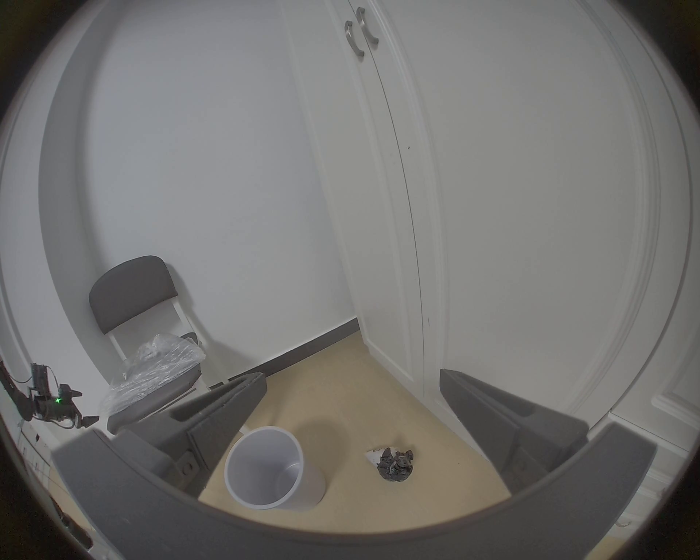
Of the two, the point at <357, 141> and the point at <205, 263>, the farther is the point at <205, 263>.
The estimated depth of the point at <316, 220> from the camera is 33 inches.
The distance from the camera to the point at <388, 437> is 21 inches.
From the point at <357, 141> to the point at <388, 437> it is 34 inches.
